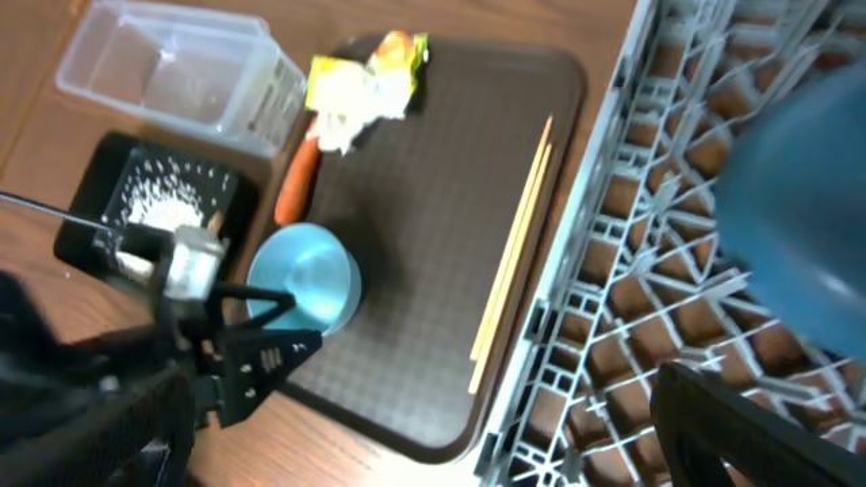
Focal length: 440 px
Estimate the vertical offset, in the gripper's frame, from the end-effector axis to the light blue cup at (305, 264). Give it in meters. down: 0.140 meters
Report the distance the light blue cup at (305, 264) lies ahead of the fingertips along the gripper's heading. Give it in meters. 0.332 meters
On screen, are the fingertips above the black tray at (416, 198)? no
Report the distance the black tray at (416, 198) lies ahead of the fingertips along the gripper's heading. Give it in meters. 0.362 meters
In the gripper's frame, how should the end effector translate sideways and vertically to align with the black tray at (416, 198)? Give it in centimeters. left: 1.6 centimeters, then down: 7.8 centimeters
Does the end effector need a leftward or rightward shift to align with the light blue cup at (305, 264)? left
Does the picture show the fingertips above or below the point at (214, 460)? above
